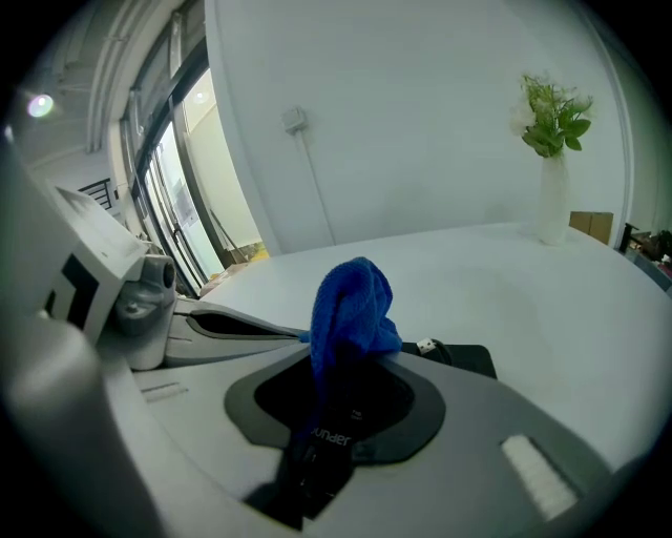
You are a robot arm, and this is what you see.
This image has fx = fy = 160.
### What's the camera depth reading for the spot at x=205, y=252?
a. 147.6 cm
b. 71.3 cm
a.

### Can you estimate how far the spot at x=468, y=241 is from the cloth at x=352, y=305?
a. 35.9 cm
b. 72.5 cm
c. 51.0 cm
a.

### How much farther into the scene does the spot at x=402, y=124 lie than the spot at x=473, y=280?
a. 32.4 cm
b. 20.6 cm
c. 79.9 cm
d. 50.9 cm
b.

